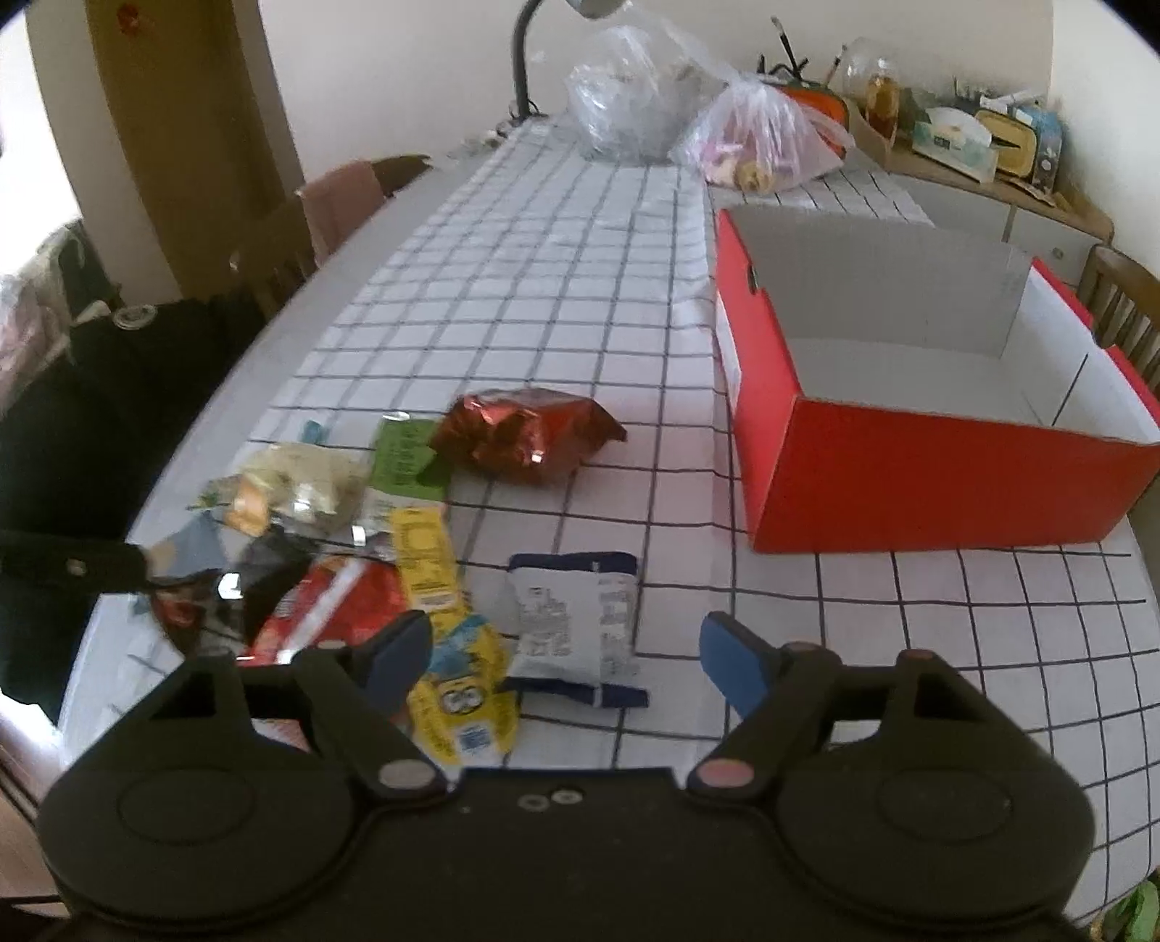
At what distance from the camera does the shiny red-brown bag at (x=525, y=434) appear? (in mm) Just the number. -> 275
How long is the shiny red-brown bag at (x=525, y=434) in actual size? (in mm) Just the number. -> 95
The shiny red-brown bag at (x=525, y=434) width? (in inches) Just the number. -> 2.1
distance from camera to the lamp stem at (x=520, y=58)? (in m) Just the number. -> 0.746
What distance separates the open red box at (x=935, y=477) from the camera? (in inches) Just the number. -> 8.0
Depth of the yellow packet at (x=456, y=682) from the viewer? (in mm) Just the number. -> 215
